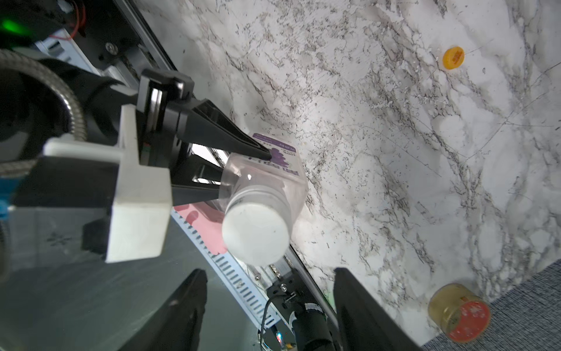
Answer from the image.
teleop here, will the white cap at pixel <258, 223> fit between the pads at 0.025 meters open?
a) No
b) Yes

a

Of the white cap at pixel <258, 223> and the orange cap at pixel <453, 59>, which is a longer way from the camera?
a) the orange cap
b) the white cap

a

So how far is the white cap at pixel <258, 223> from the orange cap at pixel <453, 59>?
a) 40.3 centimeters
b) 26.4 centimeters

a

